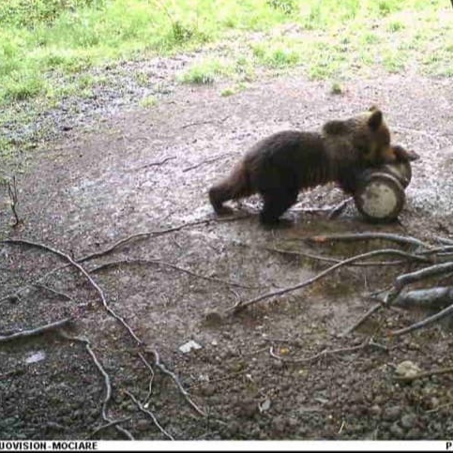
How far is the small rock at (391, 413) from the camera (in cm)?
358.2
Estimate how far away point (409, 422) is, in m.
3.52
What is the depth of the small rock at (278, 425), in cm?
358.8
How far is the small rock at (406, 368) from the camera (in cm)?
385.9
